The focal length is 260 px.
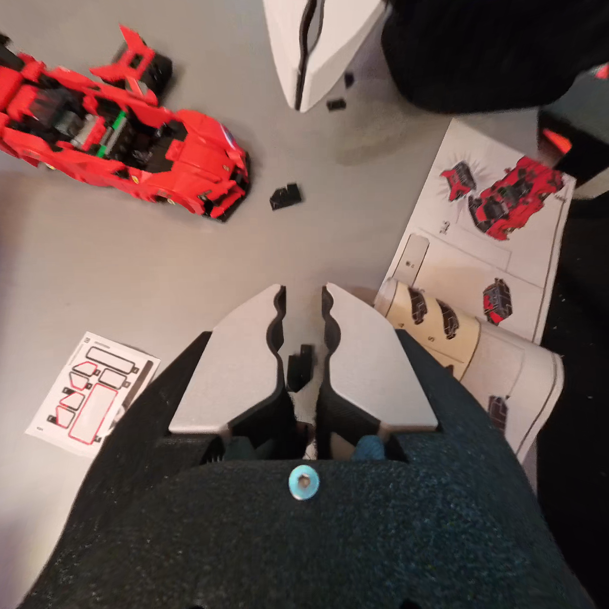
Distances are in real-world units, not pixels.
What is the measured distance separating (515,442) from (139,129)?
0.35m

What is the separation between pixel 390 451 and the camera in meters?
0.06

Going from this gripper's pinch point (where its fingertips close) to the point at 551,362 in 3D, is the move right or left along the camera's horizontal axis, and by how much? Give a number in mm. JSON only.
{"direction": "right", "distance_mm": 163}

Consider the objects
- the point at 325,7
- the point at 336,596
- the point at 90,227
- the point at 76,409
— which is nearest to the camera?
the point at 336,596

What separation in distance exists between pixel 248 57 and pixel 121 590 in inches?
13.03

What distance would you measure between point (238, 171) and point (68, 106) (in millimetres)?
127

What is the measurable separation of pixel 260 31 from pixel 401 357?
0.32m

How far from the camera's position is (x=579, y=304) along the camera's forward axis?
201 millimetres

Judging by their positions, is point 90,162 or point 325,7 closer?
point 325,7

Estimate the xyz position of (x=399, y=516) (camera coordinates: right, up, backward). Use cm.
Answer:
(1.7, -3.7, -4.5)

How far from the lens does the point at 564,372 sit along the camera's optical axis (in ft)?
0.62

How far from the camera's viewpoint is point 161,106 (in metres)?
0.21

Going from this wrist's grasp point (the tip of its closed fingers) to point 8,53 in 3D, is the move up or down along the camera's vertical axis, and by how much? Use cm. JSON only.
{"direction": "up", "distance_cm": 15.4}

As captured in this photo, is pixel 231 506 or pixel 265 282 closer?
pixel 231 506

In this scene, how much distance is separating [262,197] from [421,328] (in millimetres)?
153

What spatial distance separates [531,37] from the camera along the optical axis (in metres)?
0.23

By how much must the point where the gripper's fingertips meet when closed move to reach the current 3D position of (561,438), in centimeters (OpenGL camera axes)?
(18.0, -10.2, -3.4)

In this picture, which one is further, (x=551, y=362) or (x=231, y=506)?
(x=551, y=362)

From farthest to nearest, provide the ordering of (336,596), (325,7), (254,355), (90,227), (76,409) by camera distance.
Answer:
(90,227)
(76,409)
(325,7)
(254,355)
(336,596)

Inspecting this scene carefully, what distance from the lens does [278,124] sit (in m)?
0.22

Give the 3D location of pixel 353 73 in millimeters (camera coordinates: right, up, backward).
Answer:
(46, 216, -239)

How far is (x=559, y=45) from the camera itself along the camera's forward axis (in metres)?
0.22

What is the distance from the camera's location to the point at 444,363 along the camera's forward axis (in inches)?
6.51

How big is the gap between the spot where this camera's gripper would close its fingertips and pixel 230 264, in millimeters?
74

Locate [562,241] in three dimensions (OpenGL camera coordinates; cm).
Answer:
(21.9, 5.4, -21.7)

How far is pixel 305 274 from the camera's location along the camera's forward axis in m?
0.19

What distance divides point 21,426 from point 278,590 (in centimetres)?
20.7
